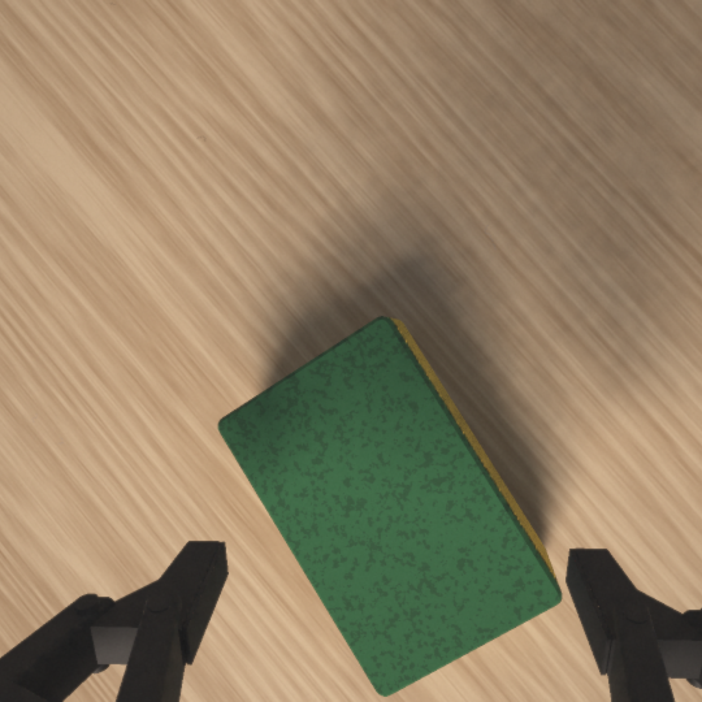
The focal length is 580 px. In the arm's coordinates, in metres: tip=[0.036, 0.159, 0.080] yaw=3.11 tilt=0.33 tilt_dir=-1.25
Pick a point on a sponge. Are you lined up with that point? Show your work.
Sponge: pixel (391, 506)
Spot straight below the gripper: (404, 535)
Error right in the image ≈ -0.003 m
Error up in the image ≈ 0.008 m
Image right, in the arm's axes = (cos(yaw), sin(yaw)) = (cos(3.11), sin(3.11)) = (-1.000, 0.032)
Image up, in the arm's axes = (-sin(yaw), cos(yaw)) = (-0.032, -1.000)
Move = error right × image right + error up × image up = -0.003 × (-1.000, 0.032) + 0.008 × (-0.032, -1.000) = (0.003, -0.008) m
Target = tip + move = (0.036, 0.159) + (0.003, -0.008) = (0.039, 0.151) m
Length of the move = √(0.003² + (-0.008)²) = 0.009 m
Lined up (within 0.02 m)? 0.009 < 0.02, so yes
